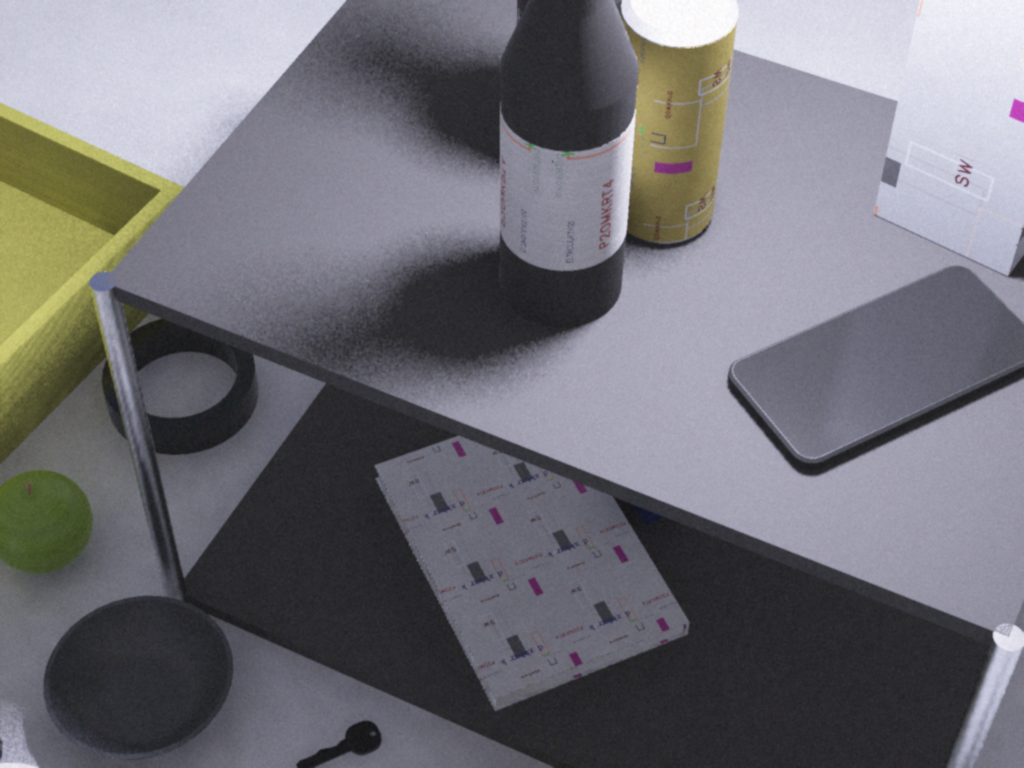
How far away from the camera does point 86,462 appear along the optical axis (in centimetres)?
120.7

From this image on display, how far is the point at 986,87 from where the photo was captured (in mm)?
861

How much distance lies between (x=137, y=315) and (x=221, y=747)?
0.335 metres

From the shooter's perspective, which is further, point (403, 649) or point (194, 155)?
point (194, 155)

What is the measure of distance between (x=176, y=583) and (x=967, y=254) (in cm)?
49.6

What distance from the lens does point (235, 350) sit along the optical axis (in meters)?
1.236

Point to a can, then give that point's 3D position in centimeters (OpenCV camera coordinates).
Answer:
(678,112), at (7.7, -12.5, 87.0)

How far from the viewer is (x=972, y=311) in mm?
903

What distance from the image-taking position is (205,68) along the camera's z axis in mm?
1451

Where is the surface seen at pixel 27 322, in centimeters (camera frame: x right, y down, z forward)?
(-30.4, -3.9, 118.3)

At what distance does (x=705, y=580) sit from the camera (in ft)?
3.738

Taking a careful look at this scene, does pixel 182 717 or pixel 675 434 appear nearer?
pixel 675 434

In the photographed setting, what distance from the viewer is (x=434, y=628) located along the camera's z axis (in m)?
1.116

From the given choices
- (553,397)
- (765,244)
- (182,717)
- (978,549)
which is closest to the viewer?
(978,549)

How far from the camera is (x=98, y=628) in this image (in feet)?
3.616

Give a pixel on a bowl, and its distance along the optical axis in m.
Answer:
(138,677), 1.101 m

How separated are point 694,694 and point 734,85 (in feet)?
1.141

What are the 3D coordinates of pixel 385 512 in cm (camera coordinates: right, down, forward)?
(-7.8, 8.0, 117.0)

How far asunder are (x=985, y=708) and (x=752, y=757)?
0.255 metres
